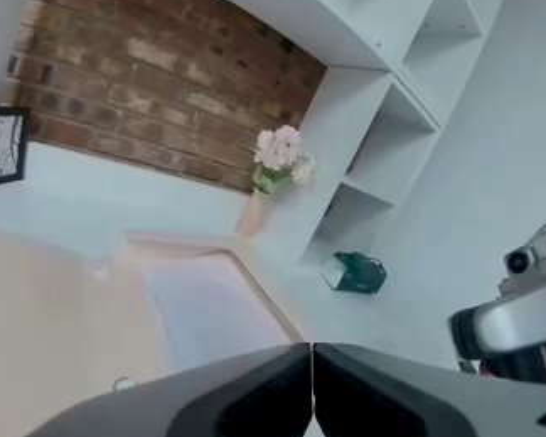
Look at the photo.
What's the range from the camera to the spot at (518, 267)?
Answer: 0.147 m.
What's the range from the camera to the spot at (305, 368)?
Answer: 0.093 m.
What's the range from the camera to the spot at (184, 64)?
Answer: 0.564 m.
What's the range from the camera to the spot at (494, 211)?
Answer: 0.671 m.
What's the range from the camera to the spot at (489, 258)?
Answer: 0.664 m.
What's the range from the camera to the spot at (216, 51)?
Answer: 0.575 m.
